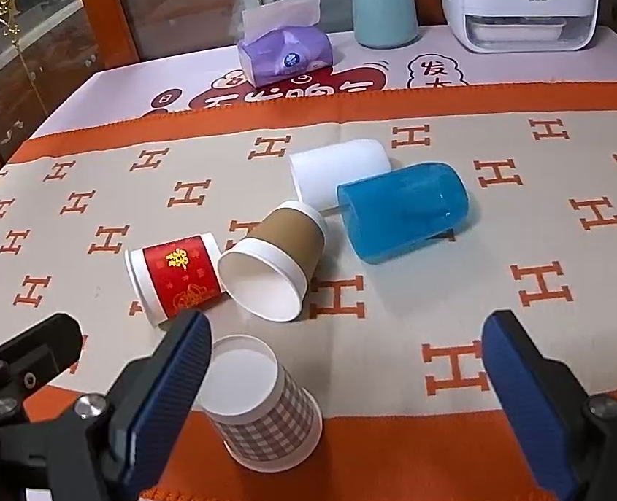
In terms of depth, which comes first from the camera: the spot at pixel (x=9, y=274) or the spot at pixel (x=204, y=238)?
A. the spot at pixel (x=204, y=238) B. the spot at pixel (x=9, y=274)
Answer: A
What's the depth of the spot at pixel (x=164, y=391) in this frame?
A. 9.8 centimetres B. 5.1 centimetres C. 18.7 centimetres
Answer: A
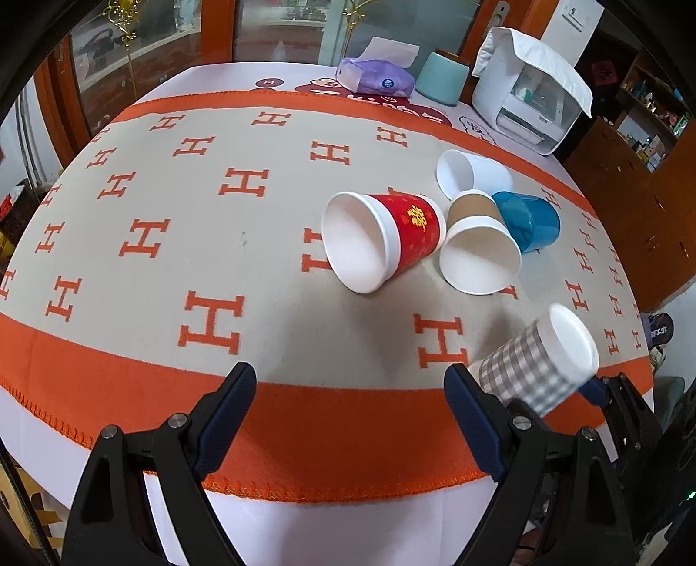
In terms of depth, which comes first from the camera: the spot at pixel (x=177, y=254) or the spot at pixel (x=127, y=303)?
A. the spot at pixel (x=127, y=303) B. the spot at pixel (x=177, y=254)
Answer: A
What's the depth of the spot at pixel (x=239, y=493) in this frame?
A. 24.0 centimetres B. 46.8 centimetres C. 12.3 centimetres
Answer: C
